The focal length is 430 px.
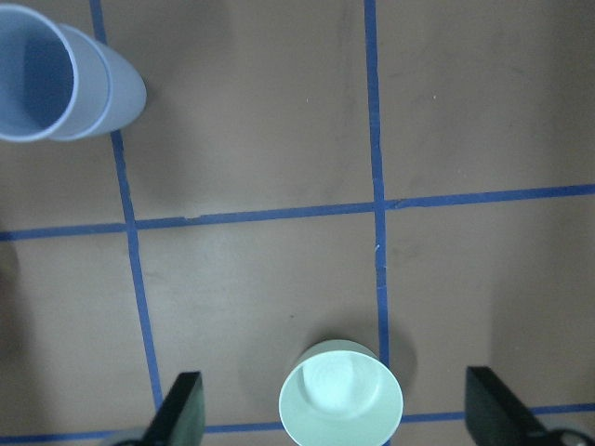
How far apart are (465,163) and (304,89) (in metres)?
0.165

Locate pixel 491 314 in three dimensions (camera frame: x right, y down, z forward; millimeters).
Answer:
(194, 93, 437)

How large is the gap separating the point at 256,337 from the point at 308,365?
6.2 centimetres

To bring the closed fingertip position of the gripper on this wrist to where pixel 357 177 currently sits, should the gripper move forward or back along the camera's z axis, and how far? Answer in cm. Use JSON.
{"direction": "forward", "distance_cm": 24.9}

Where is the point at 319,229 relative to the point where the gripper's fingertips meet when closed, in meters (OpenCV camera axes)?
(0.008, -0.051, 0.261)

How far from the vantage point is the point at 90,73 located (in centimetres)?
27.0

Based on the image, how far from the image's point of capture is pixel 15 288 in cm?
44.2

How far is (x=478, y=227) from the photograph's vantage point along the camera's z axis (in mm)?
417

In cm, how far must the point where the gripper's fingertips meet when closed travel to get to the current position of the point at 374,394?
32.5

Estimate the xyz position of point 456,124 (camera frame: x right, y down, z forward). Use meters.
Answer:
(0.143, -0.091, 0.396)

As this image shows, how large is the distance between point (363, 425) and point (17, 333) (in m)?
0.375

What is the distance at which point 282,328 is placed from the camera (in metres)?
0.446

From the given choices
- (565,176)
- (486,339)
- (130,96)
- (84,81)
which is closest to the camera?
(84,81)

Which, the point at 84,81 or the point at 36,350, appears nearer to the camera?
the point at 84,81

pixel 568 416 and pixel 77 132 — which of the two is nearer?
pixel 77 132

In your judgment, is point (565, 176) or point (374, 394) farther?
point (374, 394)

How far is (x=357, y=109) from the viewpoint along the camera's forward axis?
0.395 meters

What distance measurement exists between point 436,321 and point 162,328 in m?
0.282

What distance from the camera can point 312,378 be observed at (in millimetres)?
456

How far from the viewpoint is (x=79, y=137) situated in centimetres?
30.5

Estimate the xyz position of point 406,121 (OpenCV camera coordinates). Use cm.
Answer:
(9.8, -9.4, 39.7)

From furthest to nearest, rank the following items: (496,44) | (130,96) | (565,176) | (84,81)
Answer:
(565,176)
(496,44)
(130,96)
(84,81)

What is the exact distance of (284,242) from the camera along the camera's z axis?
425 millimetres

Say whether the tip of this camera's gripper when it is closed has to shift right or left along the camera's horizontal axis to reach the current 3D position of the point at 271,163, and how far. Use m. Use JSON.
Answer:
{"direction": "left", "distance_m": 0.039}

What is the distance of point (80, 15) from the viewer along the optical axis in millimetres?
383

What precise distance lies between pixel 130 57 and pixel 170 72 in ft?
0.125

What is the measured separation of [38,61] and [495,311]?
0.459 metres
